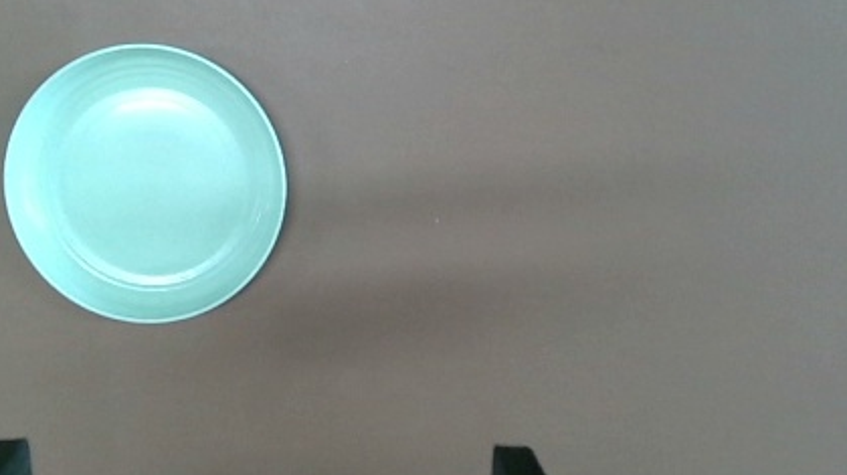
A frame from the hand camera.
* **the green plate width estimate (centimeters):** 20
